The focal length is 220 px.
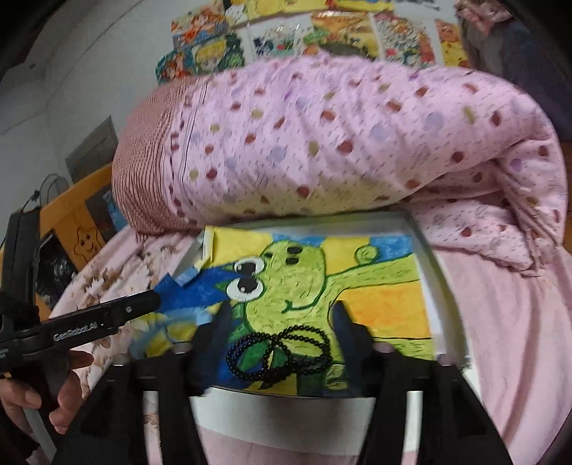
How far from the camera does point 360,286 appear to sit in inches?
10.05

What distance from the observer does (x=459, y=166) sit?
0.18 meters

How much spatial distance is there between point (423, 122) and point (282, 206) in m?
0.21

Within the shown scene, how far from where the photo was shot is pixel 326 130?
0.22m

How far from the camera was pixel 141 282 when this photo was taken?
0.36 m

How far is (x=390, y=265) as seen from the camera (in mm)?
267

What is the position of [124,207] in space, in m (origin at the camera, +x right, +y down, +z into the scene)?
(-0.367, -0.098, 0.410)

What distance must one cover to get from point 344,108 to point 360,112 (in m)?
0.02

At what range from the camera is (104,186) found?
1.516 feet

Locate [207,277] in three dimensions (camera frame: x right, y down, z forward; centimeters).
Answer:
(-11.7, 4.5, 32.9)

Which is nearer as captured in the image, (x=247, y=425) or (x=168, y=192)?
(x=247, y=425)

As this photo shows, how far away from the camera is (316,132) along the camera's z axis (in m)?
0.23

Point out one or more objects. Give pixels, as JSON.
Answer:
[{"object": "blue band", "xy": [164, 332]}, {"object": "black bead string", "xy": [282, 351]}]

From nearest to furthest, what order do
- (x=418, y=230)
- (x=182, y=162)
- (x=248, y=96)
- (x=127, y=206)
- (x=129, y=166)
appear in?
(x=418, y=230)
(x=248, y=96)
(x=182, y=162)
(x=129, y=166)
(x=127, y=206)

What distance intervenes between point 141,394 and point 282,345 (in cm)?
17.1

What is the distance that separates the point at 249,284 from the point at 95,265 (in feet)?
1.33

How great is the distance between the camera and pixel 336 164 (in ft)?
0.74

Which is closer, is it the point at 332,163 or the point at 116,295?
the point at 332,163
